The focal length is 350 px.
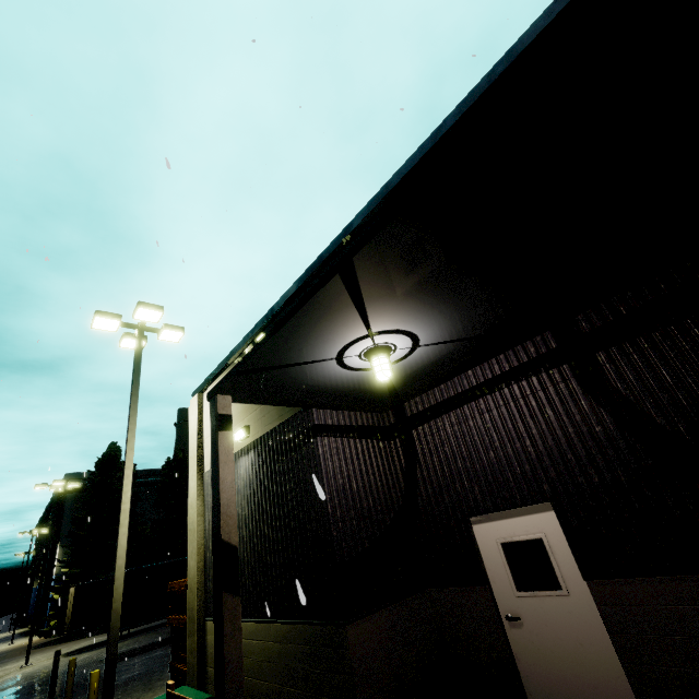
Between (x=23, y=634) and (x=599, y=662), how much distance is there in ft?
215

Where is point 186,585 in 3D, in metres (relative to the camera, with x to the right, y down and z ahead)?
(-4.64, 6.72, 9.94)

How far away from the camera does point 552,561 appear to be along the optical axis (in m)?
5.13

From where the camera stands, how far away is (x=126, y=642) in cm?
2033

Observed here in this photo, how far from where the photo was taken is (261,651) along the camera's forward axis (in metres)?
6.62

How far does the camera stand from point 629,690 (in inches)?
170

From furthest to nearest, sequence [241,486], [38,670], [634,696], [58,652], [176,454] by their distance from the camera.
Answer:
1. [176,454]
2. [38,670]
3. [58,652]
4. [241,486]
5. [634,696]

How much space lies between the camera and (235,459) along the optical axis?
8.78 m

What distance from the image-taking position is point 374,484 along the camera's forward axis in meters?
6.80

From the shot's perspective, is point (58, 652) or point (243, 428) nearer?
point (243, 428)

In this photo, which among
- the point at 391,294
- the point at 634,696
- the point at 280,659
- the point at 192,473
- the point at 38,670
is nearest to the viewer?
the point at 391,294

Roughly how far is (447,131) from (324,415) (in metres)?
5.17

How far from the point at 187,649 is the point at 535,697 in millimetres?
7925

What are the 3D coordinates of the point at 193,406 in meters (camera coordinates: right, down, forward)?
(-4.97, 1.83, 11.17)

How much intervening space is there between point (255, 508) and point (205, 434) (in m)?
3.76

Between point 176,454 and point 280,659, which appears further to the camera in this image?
point 176,454

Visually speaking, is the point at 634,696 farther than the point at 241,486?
No

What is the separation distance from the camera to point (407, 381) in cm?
643

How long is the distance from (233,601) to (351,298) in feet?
12.6

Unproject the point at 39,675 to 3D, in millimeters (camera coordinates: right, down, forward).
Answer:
(-14770, 15552, 16672)

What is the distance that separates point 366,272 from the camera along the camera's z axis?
3441 millimetres

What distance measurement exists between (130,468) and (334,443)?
5949 mm
